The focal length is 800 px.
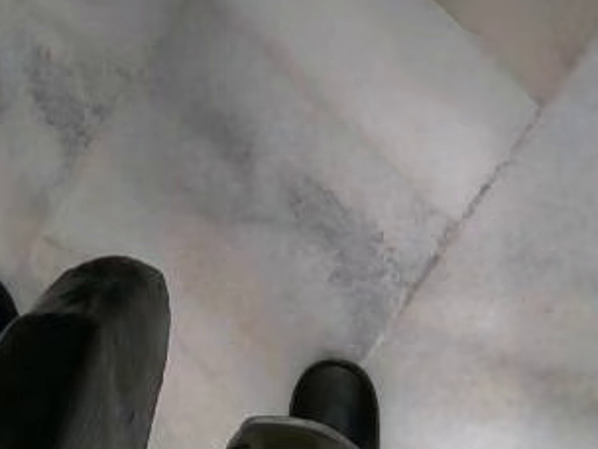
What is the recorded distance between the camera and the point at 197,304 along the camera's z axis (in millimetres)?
645

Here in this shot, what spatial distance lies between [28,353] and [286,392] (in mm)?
579

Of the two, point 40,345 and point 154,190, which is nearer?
point 40,345

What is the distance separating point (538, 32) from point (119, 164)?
35.7 cm

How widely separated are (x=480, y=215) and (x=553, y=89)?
0.381 feet

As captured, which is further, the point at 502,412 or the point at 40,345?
the point at 502,412

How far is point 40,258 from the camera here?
2.161ft

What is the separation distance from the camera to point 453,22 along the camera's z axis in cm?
64.1

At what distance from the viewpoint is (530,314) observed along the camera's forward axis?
2.046ft

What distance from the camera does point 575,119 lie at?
0.630 metres

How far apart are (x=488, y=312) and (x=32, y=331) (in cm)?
58.3

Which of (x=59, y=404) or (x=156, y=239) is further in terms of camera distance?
(x=156, y=239)

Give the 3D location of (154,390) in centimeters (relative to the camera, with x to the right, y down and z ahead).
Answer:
(-1.8, 2.1, 9.9)

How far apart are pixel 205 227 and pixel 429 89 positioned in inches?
8.36

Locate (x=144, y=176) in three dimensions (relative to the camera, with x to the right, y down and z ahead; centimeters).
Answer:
(-12.8, -4.0, 65.4)

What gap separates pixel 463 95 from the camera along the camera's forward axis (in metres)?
0.637

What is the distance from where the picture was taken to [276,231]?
642 millimetres

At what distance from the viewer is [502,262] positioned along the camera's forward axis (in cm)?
62.7

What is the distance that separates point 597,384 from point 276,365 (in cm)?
24.9

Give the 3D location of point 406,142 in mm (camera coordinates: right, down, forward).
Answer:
(85, -65, 638)

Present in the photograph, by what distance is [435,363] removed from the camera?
0.627 m
